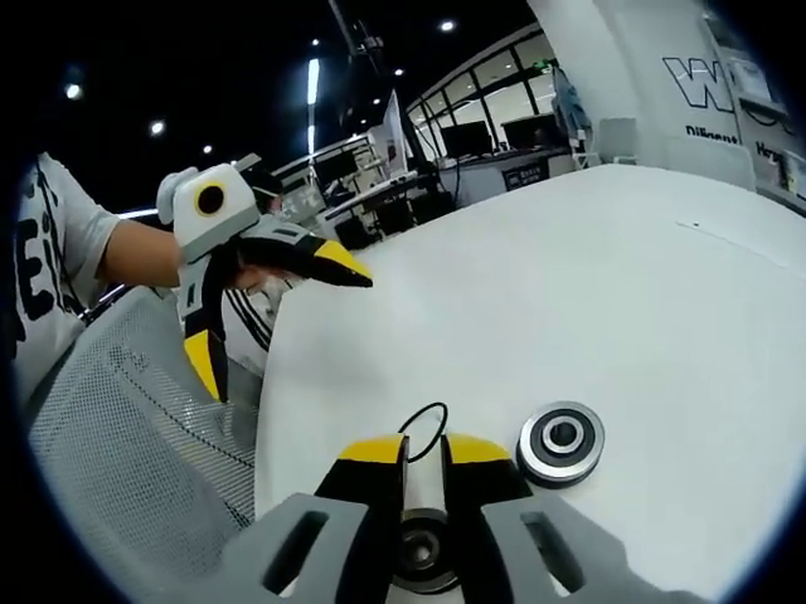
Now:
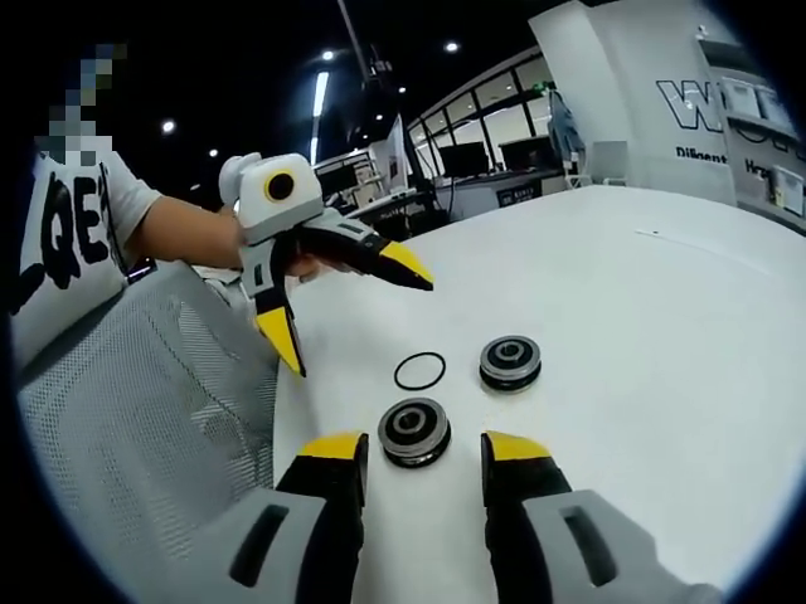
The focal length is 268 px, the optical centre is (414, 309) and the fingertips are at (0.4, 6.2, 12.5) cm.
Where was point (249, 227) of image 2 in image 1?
[185, 245]
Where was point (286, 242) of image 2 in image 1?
[226, 255]
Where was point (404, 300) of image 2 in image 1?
[399, 300]
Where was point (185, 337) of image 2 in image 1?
[155, 371]
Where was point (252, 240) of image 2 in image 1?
[190, 258]
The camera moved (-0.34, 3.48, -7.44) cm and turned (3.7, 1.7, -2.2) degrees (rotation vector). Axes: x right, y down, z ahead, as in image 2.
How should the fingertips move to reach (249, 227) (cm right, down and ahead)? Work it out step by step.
In image 1: (185, 245)
Lens distortion: too large to triangulate
Estimated depth ≈ 17.8 cm
Right of the camera ≈ -13.2 cm
Down from the camera ≈ -6.6 cm
Offset = (right, down, depth) − fingertips = (-13.2, -6.6, 17.8) − (0.4, 6.2, 12.5) = (-13.6, -12.8, 5.3) cm
If I closed now, would that point be between the fingertips? no
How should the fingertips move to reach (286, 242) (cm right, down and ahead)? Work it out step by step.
In image 1: (226, 255)
Lens distortion: too large to triangulate
Estimated depth ≈ 21.6 cm
Right of the camera ≈ -11.5 cm
Down from the camera ≈ -6.0 cm
Offset = (right, down, depth) − fingertips = (-11.5, -6.0, 21.6) − (0.4, 6.2, 12.5) = (-11.9, -12.2, 9.1) cm
If I closed now, would that point be between the fingertips? no
